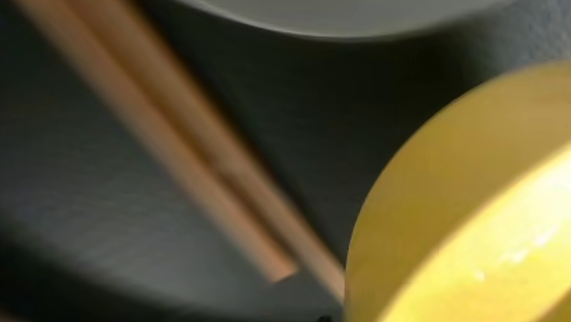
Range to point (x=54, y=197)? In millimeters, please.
About 179 millimeters from the camera.
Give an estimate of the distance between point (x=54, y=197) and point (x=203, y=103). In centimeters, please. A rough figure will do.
Close to 7 centimeters.
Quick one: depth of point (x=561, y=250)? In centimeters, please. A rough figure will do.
Somewhere near 13 centimeters.
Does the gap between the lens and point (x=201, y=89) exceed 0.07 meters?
Yes.
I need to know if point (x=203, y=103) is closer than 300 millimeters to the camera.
Yes.
